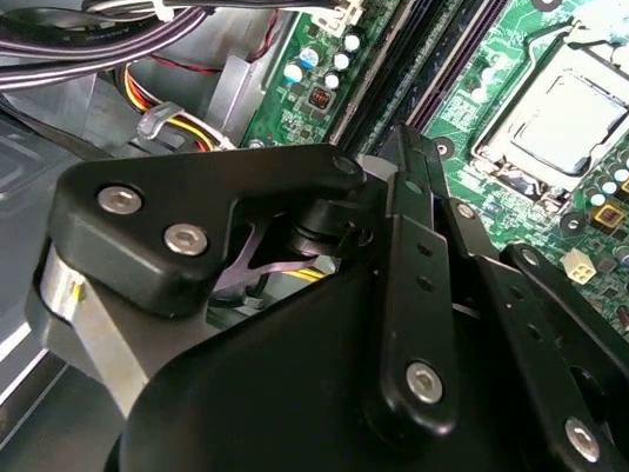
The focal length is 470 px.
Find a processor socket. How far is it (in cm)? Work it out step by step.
Location: (579, 104)
Opposite edges: (520, 170), (610, 65)
Size in the image = sqrt((610 - 520)^2 + (170 - 65)^2) = 138 px
True size: about 5.5 cm
Distance from the camera = focal length * true size / size in the image = 470 * 5.5 / 138 = 18.7 cm
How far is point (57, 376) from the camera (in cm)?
18.7
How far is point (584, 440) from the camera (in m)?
0.064
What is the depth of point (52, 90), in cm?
16.0
